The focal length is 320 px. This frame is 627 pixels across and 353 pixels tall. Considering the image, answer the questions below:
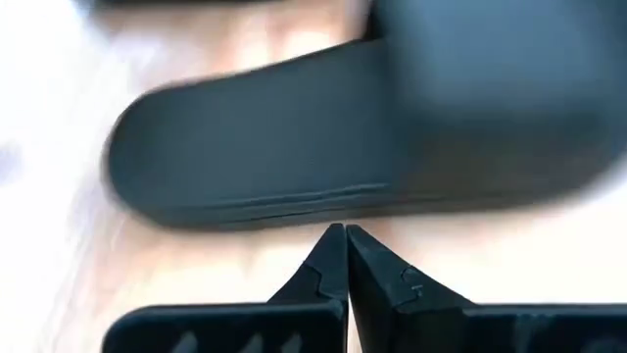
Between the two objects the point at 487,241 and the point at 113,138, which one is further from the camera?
the point at 113,138

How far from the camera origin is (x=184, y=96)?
0.180m

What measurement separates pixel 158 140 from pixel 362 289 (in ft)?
0.450

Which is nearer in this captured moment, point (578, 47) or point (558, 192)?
point (578, 47)

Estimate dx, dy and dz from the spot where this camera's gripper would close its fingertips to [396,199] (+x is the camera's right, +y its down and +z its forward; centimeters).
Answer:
(2.6, -1.0, 3.2)

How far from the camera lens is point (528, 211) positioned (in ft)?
0.469

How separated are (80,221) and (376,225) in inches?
6.29

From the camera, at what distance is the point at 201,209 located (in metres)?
0.146

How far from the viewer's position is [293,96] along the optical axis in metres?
0.170

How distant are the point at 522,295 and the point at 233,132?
0.488ft

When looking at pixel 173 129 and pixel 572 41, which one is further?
pixel 173 129

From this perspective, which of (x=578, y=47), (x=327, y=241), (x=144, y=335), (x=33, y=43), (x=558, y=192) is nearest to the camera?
(x=144, y=335)

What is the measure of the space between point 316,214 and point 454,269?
0.064 meters

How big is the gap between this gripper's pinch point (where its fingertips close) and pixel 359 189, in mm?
36

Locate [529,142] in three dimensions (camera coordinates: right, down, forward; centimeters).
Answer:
(8.0, -1.4, 11.9)

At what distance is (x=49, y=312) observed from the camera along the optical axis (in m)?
0.148

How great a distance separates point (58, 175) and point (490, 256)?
9.60 inches

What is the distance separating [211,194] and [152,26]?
0.677 ft

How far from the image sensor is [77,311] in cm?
14.6

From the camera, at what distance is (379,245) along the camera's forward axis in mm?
87

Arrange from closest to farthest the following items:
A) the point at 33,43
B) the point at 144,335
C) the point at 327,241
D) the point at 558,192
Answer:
the point at 144,335
the point at 327,241
the point at 558,192
the point at 33,43

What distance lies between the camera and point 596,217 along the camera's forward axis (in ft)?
0.450

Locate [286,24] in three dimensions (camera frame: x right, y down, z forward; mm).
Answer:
(-23, -121, 246)

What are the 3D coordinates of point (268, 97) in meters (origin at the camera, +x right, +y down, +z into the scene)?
(-0.026, -0.045, 0.173)

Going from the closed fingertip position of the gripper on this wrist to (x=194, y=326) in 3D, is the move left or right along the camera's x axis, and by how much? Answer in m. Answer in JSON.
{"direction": "left", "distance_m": 0.024}

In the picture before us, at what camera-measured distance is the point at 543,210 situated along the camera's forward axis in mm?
142

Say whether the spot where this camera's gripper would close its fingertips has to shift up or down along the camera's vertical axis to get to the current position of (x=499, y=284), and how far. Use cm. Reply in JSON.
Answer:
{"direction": "down", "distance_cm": 2.4}
